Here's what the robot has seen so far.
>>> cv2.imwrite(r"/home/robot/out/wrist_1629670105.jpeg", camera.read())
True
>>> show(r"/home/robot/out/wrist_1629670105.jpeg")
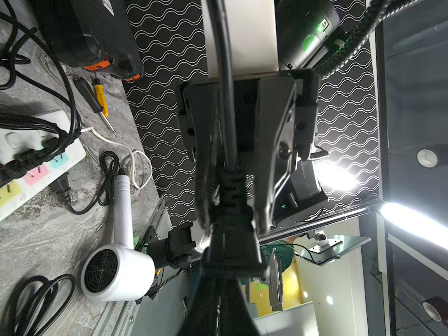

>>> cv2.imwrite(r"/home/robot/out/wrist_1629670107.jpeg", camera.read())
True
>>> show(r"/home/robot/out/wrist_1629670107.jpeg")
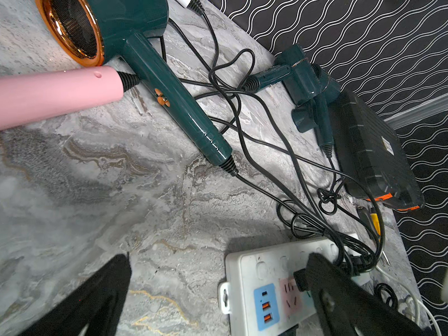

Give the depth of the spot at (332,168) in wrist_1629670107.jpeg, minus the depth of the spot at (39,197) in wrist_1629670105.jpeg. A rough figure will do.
214 millimeters

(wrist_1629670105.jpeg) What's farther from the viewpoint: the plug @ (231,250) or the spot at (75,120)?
the spot at (75,120)

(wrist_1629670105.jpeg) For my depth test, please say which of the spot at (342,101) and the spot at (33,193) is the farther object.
the spot at (342,101)

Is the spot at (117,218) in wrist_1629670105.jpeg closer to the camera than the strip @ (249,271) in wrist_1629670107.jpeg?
nope

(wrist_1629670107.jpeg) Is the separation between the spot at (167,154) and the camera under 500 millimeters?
yep

